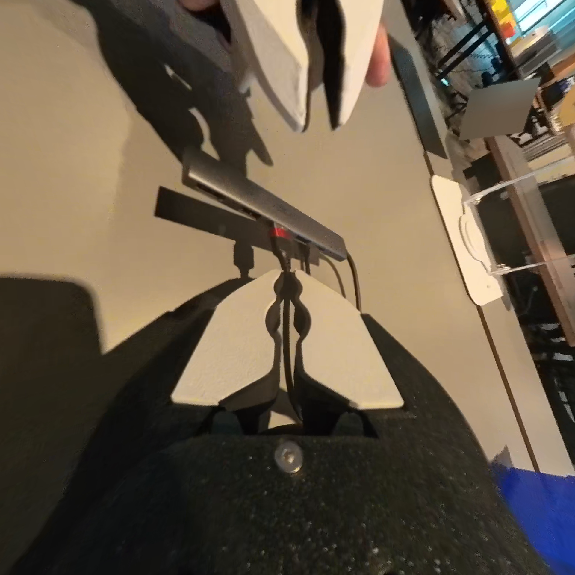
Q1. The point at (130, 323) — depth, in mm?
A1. The depth of the point at (130, 323) is 125 mm.

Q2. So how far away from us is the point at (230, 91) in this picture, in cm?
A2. The estimated depth of the point at (230, 91) from the camera is 20.4 cm.

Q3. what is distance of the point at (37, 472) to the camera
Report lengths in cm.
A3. The point at (37, 472) appears at a camera distance of 9.6 cm.

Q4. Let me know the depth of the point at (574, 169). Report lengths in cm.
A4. The point at (574, 169) has a depth from the camera of 499.6 cm.

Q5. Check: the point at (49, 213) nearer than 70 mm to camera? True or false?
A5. False.

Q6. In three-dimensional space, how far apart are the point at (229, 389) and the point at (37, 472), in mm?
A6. The point at (229, 389) and the point at (37, 472) sit about 100 mm from each other.

